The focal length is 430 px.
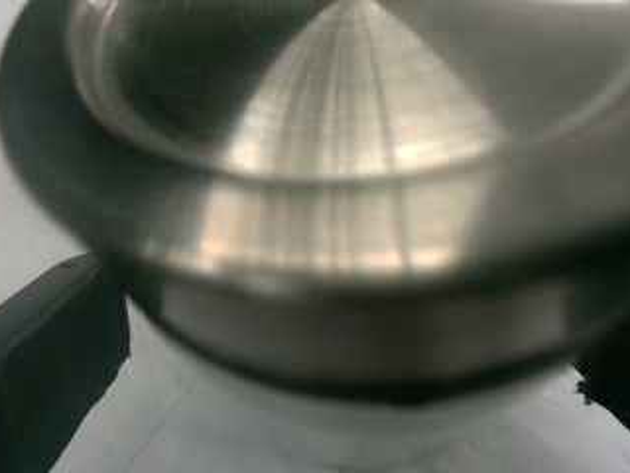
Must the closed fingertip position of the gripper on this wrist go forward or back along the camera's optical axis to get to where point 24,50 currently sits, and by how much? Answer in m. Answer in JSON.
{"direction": "forward", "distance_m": 0.109}

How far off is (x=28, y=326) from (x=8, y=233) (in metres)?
0.134

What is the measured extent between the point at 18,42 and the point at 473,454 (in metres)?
0.287

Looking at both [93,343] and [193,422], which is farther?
[193,422]

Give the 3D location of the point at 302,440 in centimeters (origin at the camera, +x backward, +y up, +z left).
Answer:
(-12.0, -5.7, 0.4)

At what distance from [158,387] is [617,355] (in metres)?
0.117

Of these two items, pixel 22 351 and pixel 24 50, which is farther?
pixel 24 50

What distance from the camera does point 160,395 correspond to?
0.129m

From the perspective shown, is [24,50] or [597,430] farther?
[24,50]

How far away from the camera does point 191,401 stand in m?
0.127

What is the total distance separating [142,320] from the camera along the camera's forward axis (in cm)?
13.4

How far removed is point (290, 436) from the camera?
0.120 m

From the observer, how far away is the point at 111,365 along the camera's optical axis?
7.6 centimetres

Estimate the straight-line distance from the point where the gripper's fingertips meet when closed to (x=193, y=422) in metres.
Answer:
0.064

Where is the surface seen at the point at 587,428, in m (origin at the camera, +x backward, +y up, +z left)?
(-0.117, -0.052, -0.073)

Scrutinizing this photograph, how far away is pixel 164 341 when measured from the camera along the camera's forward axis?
0.447ft

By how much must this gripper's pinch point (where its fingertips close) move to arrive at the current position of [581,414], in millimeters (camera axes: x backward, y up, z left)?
(-6, -42, -68)

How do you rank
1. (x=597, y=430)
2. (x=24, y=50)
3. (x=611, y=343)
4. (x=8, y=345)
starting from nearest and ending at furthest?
(x=8, y=345), (x=611, y=343), (x=597, y=430), (x=24, y=50)

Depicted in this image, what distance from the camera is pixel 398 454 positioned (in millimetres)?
116

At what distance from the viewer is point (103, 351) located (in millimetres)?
74

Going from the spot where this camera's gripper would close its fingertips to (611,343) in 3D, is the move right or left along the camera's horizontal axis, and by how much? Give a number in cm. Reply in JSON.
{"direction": "right", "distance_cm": 4.7}

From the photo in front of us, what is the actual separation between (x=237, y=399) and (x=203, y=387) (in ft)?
0.037

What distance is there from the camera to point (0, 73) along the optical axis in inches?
8.54

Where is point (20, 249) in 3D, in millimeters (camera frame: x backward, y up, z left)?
(-161, -5, 114)

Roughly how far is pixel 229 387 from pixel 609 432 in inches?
4.13

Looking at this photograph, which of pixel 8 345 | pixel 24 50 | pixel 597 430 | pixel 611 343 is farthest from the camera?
pixel 24 50
